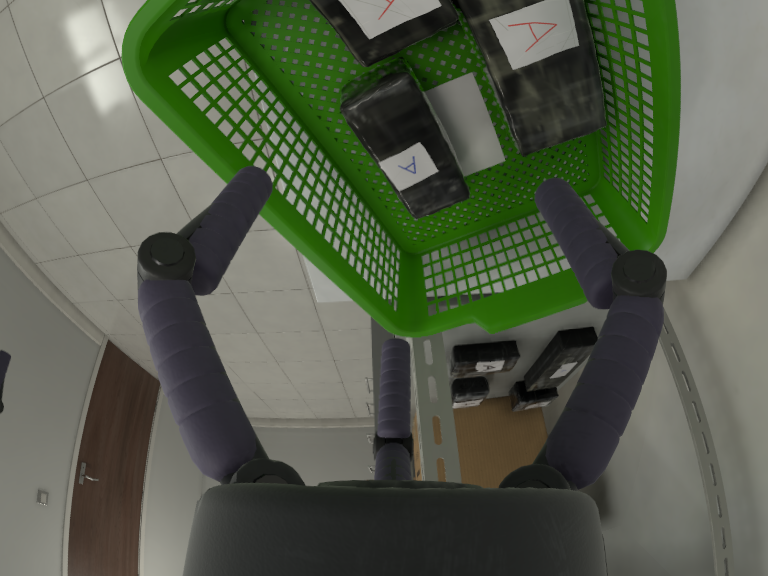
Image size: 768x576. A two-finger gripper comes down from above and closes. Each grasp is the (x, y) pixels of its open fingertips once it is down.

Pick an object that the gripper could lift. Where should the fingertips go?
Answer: [[365, 156], [452, 116]]

